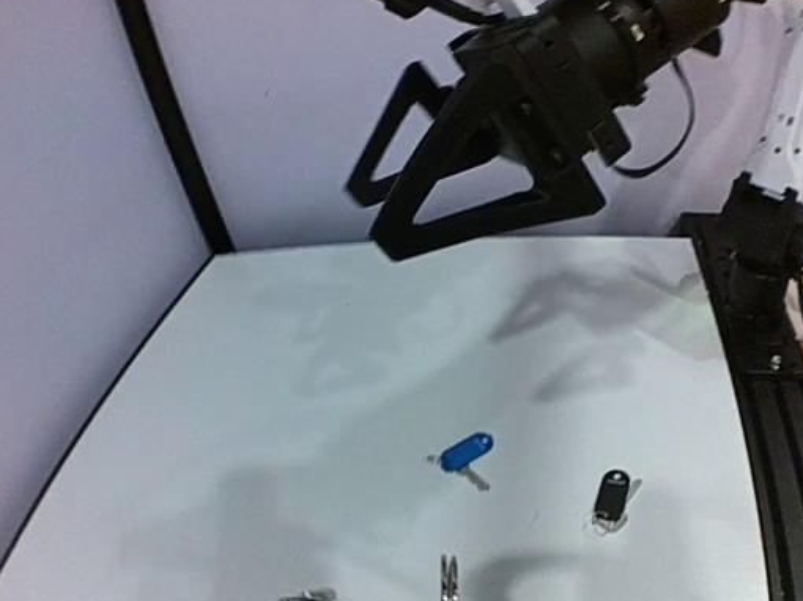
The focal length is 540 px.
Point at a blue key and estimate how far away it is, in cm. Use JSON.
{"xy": [463, 453], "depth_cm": 44.4}
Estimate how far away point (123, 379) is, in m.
0.62
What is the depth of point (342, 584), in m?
0.38
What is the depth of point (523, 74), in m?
0.15
